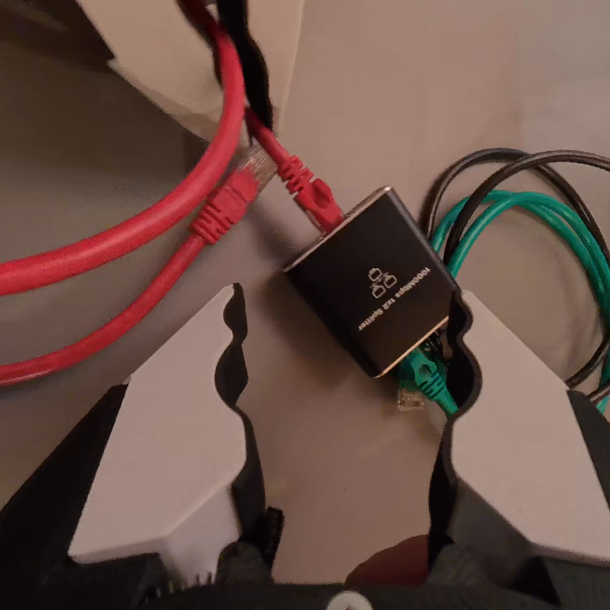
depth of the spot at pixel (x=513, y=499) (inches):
2.5
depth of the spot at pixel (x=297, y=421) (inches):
7.1
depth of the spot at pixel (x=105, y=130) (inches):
6.5
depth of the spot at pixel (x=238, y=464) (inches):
2.8
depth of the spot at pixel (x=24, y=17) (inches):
6.3
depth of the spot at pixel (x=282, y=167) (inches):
6.2
